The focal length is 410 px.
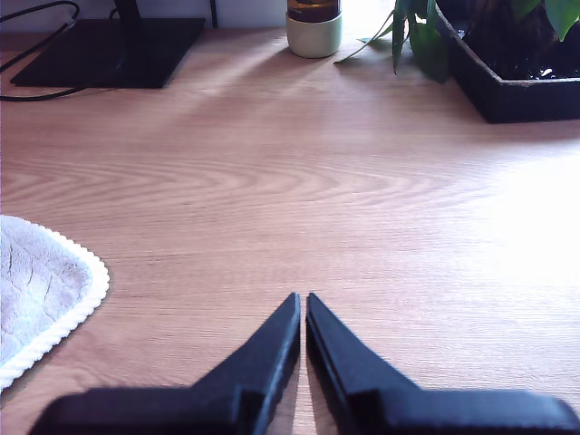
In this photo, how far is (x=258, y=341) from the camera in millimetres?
97

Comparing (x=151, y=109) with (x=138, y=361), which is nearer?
(x=138, y=361)

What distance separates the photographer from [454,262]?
0.258 m

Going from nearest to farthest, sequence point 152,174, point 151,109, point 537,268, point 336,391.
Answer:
point 336,391, point 537,268, point 152,174, point 151,109

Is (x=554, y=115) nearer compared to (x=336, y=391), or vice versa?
(x=336, y=391)

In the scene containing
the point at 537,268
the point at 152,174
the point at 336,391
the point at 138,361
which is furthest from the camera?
the point at 152,174

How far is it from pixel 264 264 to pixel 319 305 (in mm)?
149

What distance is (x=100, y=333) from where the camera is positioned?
0.778ft

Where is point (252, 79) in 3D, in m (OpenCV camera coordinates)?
(-0.047, -0.149, 0.438)

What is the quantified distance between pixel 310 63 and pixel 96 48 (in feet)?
0.847

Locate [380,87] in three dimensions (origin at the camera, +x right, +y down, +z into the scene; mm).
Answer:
(84, -132, 410)

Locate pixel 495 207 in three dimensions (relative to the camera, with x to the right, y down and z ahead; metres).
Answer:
(0.139, -0.009, 0.288)

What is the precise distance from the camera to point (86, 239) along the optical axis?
289mm

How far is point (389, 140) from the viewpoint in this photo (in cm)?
34.9

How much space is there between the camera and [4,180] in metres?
0.339

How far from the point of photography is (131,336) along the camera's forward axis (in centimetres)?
23.5

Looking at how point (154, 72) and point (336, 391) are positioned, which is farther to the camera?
point (154, 72)

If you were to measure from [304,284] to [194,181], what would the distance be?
0.439 feet

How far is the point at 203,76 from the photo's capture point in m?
0.447

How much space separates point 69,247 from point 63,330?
0.065 meters

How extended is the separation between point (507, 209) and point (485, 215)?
0.017 metres

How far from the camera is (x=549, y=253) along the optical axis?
25.9 centimetres
